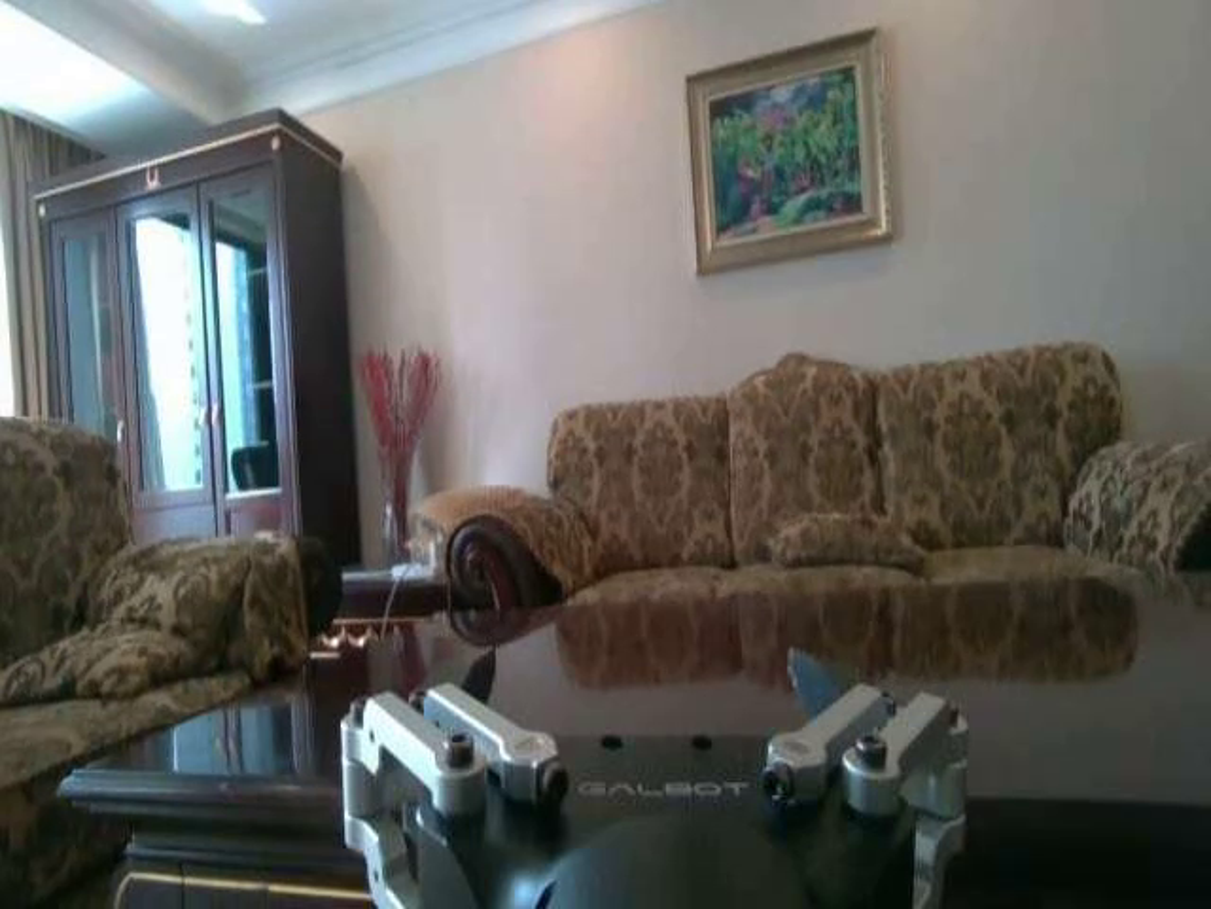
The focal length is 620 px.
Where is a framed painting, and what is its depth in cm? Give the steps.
Position in the image: (789, 148)
Edges: (690, 157), (887, 145)
Apparent span = √((887 - 690)² + (157 - 145)²) = 197 px
Actual span ≈ 80.0 cm
Distance = focal length · actual span / apparent span = 620 · 80.0 / 197 = 251.8 cm
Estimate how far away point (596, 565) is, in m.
2.404
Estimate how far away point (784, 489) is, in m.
2.265
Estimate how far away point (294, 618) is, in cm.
154.3
